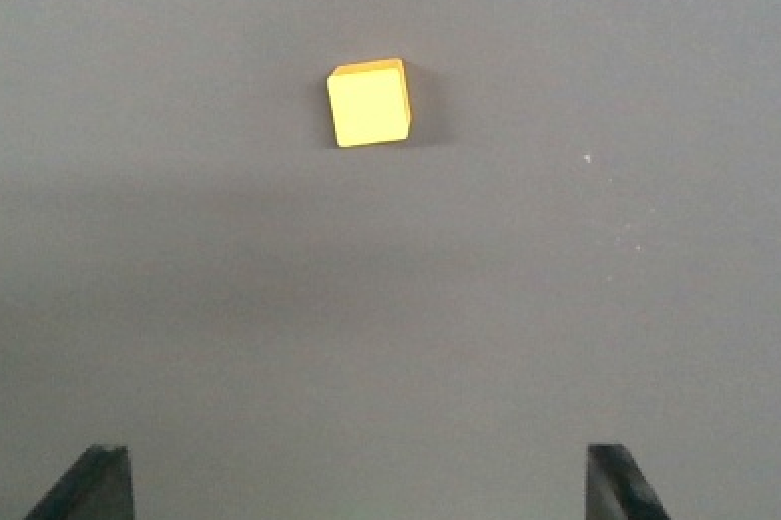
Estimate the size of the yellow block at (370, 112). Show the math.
Real span: about 5.7 cm
Endpoints: (364, 62), (375, 142)
Apparent span = sqrt((375 - 364)^2 + (142 - 62)^2) = 81 px
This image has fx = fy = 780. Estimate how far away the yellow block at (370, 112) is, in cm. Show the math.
Distance = focal length * real span / apparent span = 780 * 5.7 / 81 = 54.9 cm
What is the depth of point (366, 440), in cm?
67.9
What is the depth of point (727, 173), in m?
0.590
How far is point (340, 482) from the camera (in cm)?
69.3
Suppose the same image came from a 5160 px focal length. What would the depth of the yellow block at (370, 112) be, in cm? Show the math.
Distance = focal length * real span / apparent span = 5160 * 5.7 / 81 = 363.1 cm
